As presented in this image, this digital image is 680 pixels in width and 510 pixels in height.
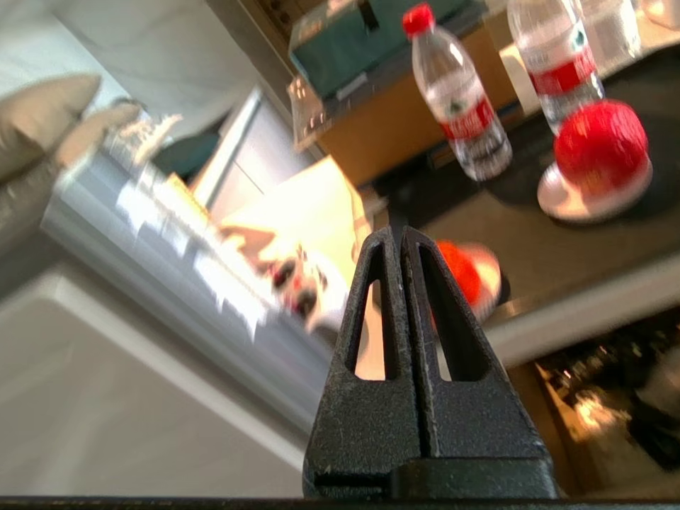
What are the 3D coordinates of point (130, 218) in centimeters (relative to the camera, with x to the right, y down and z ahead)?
(-14.1, -2.5, 31.1)

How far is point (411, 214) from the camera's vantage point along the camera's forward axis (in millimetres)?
603

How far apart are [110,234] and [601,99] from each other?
510 mm

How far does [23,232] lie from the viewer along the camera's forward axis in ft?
0.849

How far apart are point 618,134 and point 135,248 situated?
1.299 feet

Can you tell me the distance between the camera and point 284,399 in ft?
1.159

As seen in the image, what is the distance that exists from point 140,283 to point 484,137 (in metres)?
0.424

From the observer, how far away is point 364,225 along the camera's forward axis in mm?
671

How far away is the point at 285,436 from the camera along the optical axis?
1.181 ft

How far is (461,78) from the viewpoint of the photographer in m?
0.504

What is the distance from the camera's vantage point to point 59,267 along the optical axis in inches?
10.64

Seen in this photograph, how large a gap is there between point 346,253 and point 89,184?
41.0cm

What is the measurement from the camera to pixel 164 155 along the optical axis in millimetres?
1393

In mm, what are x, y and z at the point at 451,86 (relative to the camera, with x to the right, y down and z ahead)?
(126, -191, 508)

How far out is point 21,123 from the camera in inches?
47.47

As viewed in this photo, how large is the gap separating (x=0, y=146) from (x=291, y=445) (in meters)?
1.285

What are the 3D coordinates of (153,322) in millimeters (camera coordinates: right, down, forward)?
(-121, 44, 299)
